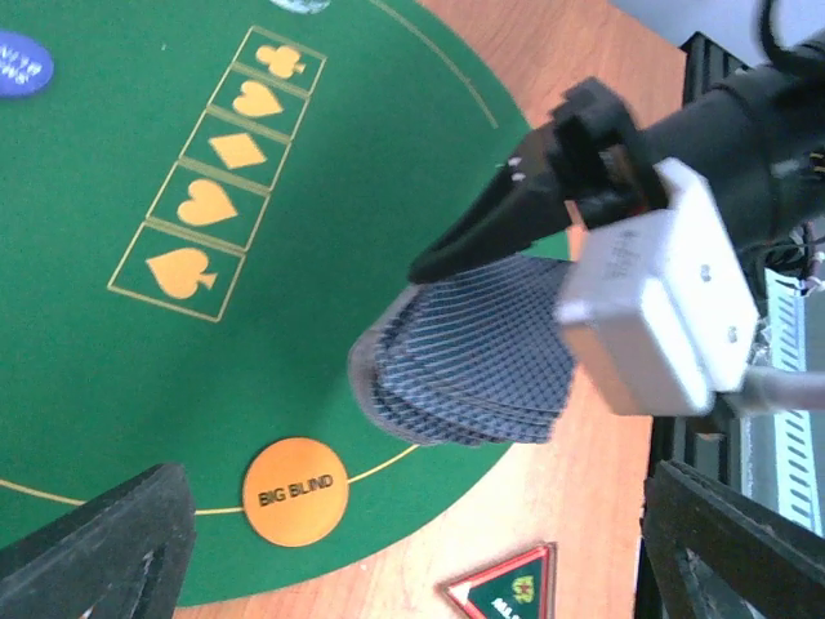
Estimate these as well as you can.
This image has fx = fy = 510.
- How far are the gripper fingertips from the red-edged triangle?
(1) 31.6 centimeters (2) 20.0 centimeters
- (2) 20.0 centimeters
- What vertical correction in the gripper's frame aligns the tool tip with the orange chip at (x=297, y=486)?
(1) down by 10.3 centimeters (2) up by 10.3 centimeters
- (1) down by 10.3 centimeters
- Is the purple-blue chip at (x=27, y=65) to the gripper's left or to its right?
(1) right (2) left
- (2) left
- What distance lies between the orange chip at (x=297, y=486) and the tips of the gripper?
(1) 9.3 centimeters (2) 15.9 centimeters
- (2) 15.9 centimeters
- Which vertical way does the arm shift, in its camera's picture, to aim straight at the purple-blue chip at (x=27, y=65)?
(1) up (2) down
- (1) up
